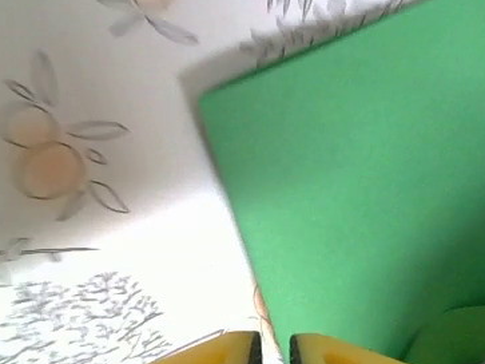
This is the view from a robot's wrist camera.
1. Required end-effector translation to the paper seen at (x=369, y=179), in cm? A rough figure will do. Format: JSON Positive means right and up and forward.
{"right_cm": 3, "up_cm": 0, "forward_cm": 6}
